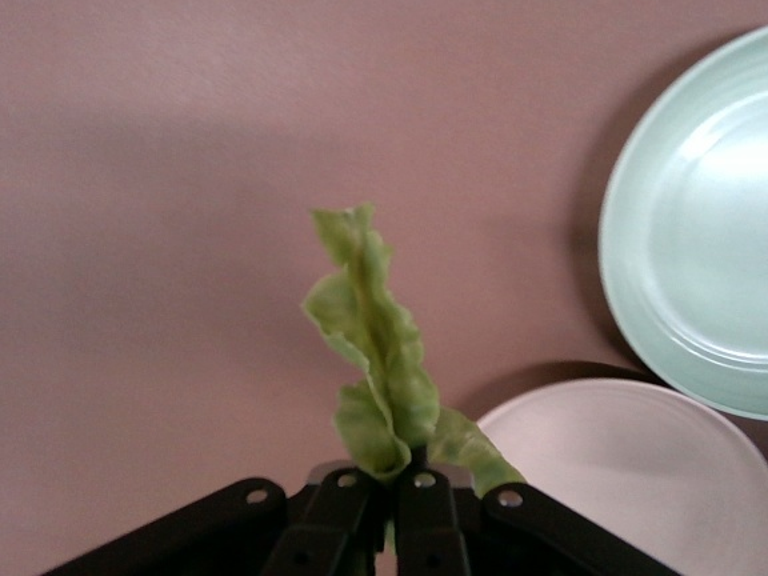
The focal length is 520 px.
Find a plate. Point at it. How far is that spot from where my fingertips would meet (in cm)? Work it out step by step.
Where the fingertips would meet: pixel (398, 457), depth ≈ 16.4 cm
Plate: pixel (727, 226), depth ≈ 26.6 cm
Ahead = object depth - fingertip depth = 26.6 - 16.4 = 10.2 cm
Right of the fingertips ≈ 16.4 cm
Down from the fingertips ≈ -8.1 cm
Total distance = √(ahead² + right² + down²) = √(10.2² + 16.4² + (-8.1)²) = 20.9 cm
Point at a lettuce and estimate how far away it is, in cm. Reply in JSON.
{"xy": [390, 415], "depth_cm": 13.2}
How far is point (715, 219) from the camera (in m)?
0.266
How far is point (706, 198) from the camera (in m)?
0.264
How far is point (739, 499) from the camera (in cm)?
30.0
